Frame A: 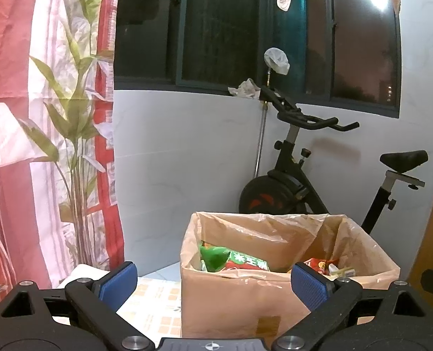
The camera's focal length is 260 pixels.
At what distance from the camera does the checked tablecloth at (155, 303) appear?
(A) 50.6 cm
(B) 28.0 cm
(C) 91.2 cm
(A) 50.6 cm

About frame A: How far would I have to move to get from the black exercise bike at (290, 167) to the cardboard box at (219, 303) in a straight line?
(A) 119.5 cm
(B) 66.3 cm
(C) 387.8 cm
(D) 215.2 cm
(A) 119.5 cm

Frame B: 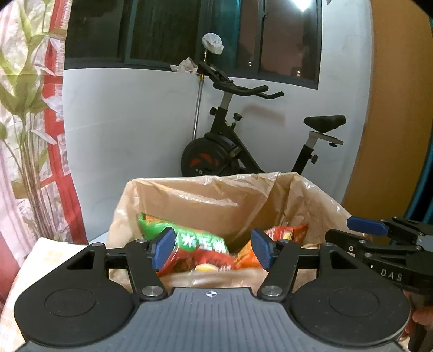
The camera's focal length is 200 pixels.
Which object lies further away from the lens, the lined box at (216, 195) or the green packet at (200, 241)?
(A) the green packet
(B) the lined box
(B) the lined box

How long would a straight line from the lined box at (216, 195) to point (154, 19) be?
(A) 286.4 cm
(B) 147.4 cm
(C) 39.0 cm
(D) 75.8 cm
(B) 147.4 cm

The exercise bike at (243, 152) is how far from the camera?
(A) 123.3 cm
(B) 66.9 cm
(A) 123.3 cm

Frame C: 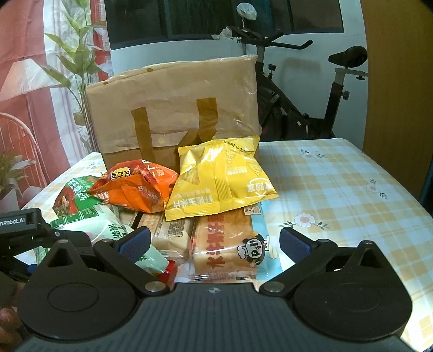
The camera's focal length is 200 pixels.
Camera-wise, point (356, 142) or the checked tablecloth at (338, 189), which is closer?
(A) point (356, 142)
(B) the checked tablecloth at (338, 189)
(B) the checked tablecloth at (338, 189)

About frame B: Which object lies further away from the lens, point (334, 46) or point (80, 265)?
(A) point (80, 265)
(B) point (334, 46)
(B) point (334, 46)

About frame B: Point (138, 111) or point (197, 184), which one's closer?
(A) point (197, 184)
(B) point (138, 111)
(A) point (197, 184)

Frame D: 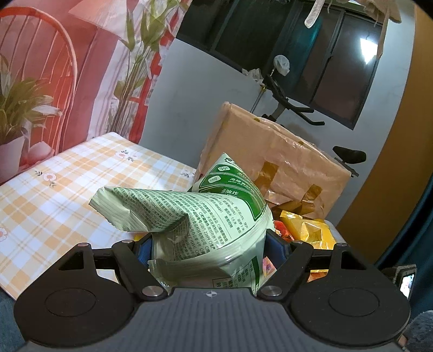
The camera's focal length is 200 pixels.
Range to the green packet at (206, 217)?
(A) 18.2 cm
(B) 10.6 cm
(B) 10.6 cm

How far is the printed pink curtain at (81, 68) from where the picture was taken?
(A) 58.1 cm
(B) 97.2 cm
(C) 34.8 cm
(C) 34.8 cm

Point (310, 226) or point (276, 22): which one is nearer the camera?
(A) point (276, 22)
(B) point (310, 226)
(B) point (310, 226)

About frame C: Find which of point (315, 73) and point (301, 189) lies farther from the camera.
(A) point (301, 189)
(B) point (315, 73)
(B) point (315, 73)

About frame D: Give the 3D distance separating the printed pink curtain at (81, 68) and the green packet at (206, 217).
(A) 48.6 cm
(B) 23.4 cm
(A) 48.6 cm

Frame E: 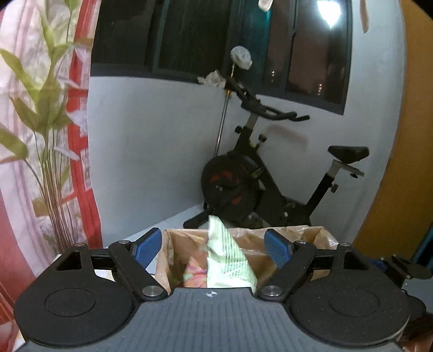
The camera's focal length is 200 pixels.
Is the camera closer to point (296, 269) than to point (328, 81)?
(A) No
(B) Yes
(B) Yes

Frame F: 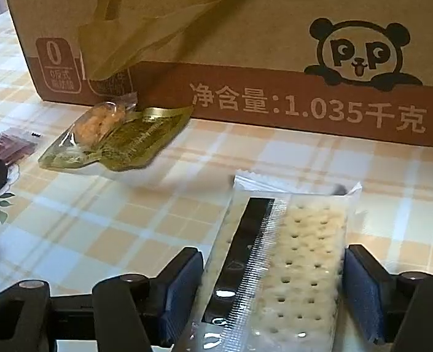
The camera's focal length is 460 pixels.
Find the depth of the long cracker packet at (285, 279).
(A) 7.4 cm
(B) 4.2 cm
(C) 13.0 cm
(C) 13.0 cm

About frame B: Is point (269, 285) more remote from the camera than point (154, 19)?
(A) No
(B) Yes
(A) No

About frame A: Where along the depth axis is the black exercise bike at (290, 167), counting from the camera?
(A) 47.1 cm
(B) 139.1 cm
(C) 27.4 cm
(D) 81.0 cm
(B) 139.1 cm

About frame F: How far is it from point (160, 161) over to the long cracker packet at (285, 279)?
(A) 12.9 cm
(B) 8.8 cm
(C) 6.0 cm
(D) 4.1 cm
(A) 12.9 cm

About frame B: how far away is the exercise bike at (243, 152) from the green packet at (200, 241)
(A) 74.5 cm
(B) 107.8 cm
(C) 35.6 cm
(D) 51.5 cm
(B) 107.8 cm

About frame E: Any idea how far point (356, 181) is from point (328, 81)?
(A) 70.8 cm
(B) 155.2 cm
(A) 70.8 cm

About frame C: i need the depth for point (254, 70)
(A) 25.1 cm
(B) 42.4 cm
(A) 25.1 cm

